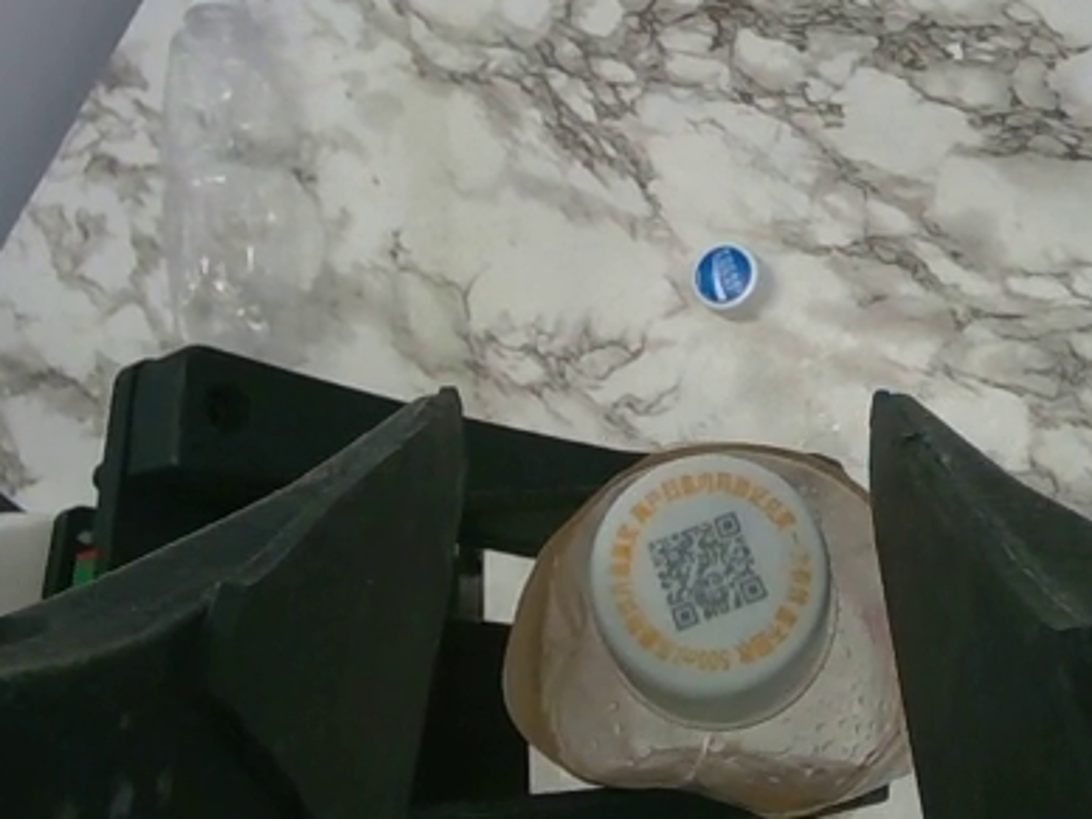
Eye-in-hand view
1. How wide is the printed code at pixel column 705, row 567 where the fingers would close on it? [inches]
0.4 inches
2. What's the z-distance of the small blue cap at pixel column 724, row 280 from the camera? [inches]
18.2 inches
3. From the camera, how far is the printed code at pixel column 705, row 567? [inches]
5.2 inches
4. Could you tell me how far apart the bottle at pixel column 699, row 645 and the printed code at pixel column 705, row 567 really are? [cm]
0.9 centimeters
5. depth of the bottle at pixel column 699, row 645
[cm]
12.8 centimeters
